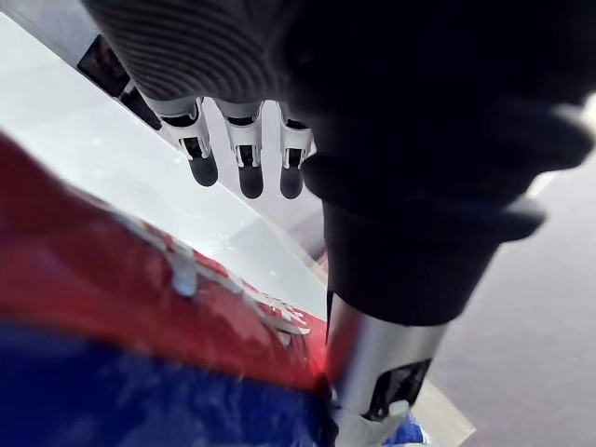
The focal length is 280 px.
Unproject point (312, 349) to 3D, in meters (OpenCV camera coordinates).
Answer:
(0.002, 0.036, 0.086)

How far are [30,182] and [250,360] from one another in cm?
5.7

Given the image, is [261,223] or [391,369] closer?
[391,369]

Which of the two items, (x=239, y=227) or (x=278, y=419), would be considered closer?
(x=278, y=419)

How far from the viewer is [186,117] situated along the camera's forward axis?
11.7 cm

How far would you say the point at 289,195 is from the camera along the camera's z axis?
21.0cm

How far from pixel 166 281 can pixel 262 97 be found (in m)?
0.05

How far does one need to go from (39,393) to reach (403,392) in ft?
0.21

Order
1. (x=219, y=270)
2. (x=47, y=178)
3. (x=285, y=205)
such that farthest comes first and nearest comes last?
(x=285, y=205), (x=219, y=270), (x=47, y=178)

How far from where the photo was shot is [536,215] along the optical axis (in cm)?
4.9

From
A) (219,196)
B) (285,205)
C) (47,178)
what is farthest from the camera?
(285,205)

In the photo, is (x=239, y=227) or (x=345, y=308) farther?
(x=239, y=227)

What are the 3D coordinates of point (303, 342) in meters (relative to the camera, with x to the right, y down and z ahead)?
(-0.001, 0.033, 0.084)

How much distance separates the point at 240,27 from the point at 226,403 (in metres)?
0.07

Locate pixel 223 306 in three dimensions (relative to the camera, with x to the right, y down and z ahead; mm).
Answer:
(-20, 18, 68)

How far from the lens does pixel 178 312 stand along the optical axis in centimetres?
6.0

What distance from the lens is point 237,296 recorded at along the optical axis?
0.07 m

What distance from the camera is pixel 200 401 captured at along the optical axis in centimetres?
5.8

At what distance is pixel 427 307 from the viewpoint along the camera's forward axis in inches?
2.14

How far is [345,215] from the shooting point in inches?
2.09

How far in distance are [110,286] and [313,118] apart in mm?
48

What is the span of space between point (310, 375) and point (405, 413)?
0.086ft

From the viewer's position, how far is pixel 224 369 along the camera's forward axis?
0.06 m
